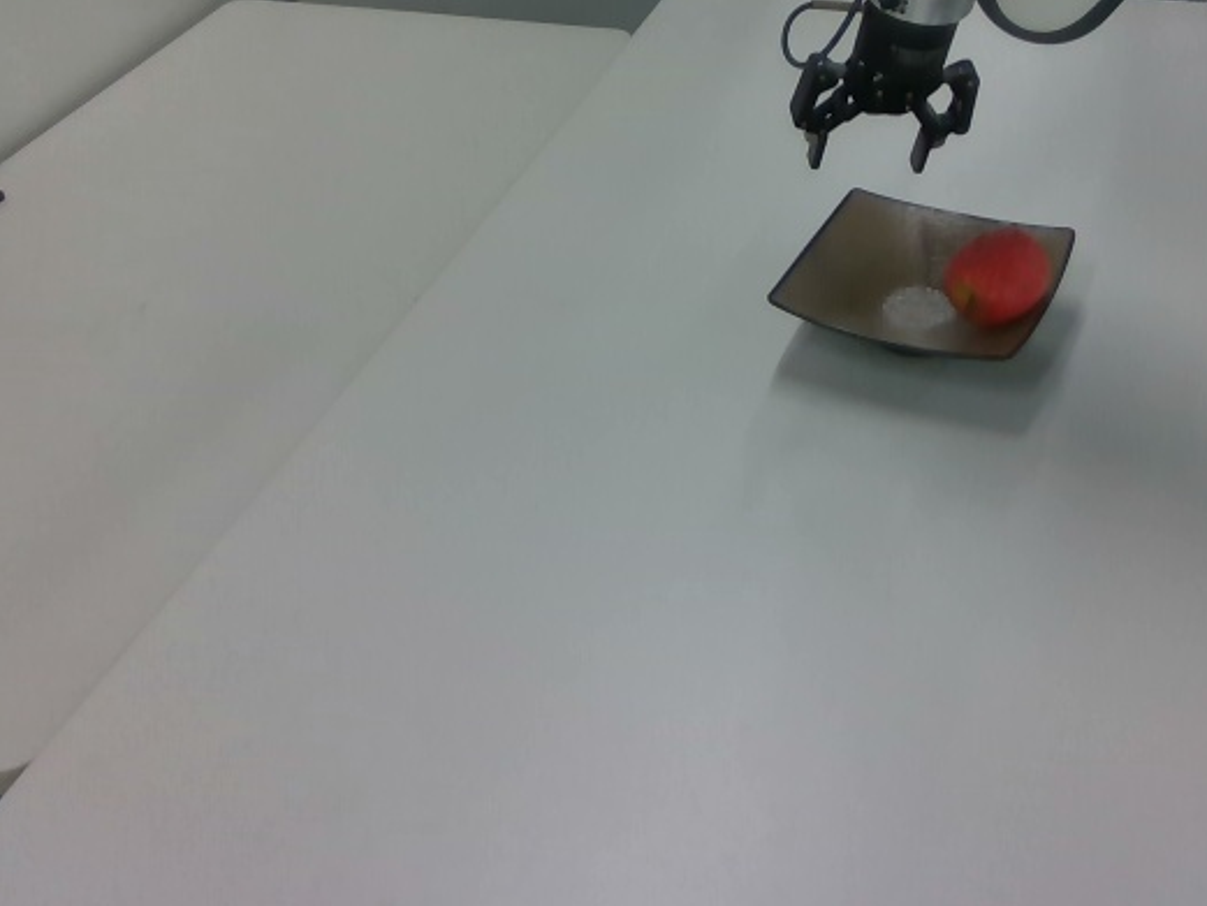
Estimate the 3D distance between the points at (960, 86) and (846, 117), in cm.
9.7
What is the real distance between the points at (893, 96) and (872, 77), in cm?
2.8
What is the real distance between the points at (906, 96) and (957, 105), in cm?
5.1
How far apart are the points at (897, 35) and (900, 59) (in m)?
0.020
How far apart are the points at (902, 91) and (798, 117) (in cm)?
8.7
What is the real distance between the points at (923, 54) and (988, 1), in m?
0.142
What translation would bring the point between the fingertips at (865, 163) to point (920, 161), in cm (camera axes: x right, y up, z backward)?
4.6, 0.1, 1.1
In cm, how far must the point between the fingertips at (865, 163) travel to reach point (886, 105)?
7.2
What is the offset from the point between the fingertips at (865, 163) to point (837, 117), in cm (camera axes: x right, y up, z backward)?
-3.3, 3.1, 5.5
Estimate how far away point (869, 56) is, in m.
1.126
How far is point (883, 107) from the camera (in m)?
1.176
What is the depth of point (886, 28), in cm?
110.1
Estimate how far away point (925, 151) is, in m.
1.214
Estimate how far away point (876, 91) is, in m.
1.153
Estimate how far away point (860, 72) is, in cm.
114.8
